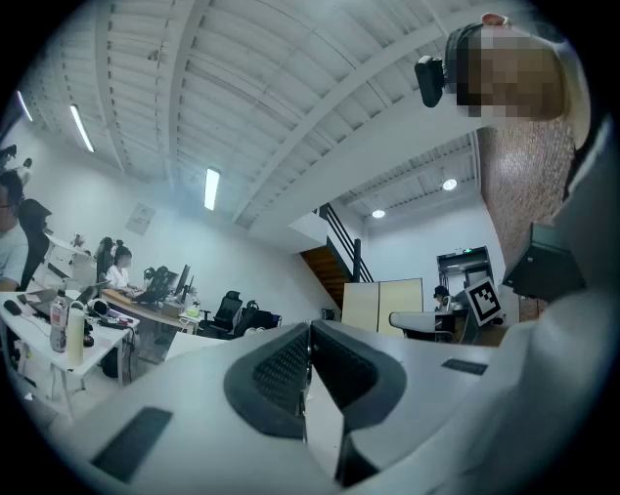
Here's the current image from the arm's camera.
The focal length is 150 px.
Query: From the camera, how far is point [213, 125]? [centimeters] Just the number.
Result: 161.9
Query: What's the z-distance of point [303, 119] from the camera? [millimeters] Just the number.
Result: 1427
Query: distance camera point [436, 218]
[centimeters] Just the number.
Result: 538.1
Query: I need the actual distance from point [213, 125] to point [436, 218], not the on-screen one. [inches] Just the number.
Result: 317.4
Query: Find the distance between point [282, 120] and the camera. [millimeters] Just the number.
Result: 1587
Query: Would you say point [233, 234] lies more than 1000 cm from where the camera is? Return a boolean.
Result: False
